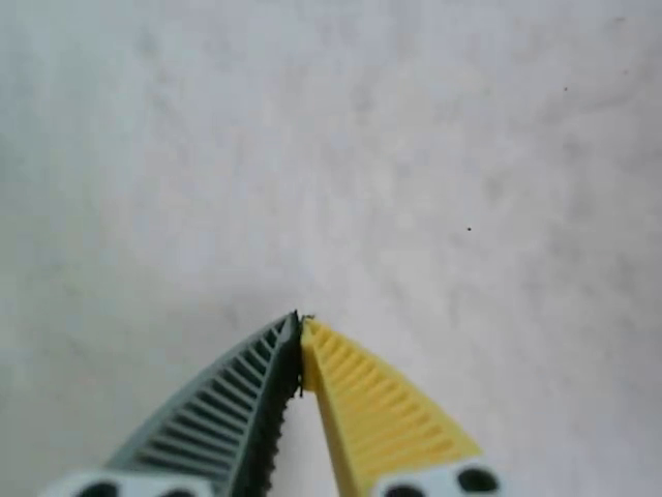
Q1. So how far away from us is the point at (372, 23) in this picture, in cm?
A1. 15.1 centimeters

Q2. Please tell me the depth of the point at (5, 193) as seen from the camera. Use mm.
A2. 144 millimeters

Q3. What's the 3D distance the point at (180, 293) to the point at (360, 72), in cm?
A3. 8.8 centimeters

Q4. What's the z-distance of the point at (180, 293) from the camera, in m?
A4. 0.139 meters

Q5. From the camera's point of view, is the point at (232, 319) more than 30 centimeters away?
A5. no

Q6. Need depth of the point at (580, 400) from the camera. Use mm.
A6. 133 millimeters

